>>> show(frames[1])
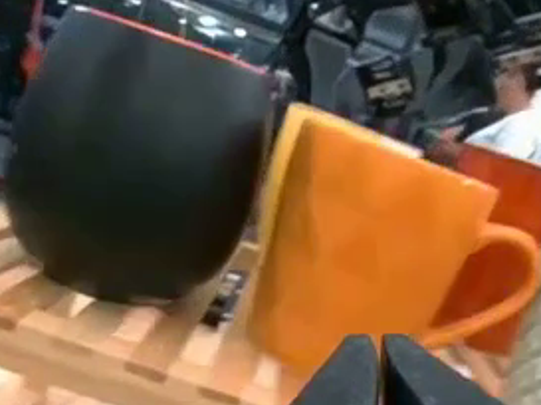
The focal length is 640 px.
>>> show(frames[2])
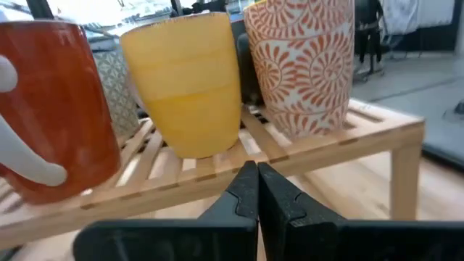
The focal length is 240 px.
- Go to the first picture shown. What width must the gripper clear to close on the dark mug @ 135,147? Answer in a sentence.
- My estimate is 10.0 centimetres.
